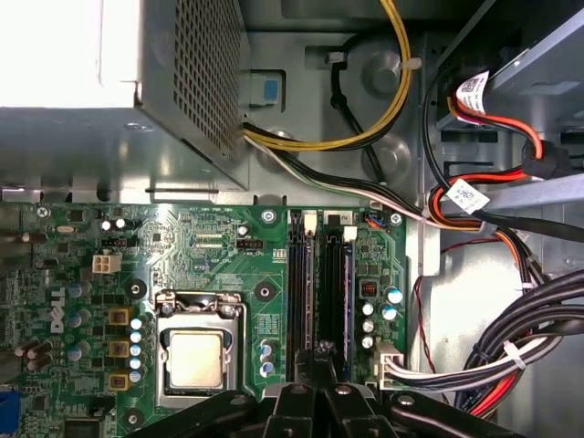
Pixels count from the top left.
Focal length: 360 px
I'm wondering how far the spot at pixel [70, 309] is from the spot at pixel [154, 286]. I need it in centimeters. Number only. 5.2
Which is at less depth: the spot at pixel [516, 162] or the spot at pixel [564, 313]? spot at pixel [564, 313]
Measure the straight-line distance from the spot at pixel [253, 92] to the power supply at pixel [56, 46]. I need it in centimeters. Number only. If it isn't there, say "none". 16.2
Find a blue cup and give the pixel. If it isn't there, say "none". none
